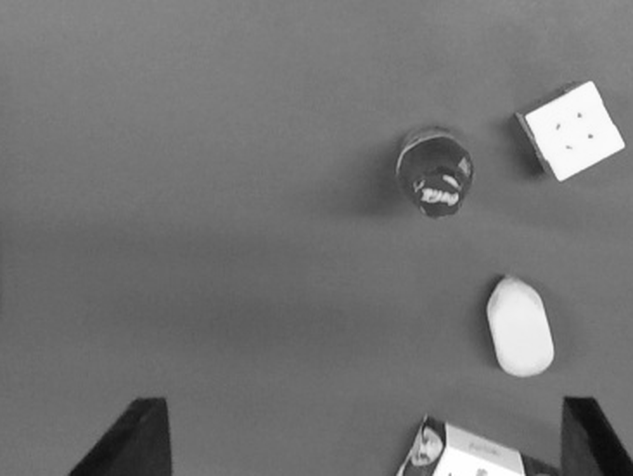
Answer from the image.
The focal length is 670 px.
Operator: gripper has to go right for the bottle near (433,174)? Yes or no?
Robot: yes
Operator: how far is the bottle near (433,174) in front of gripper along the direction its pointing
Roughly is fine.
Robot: 293 millimetres
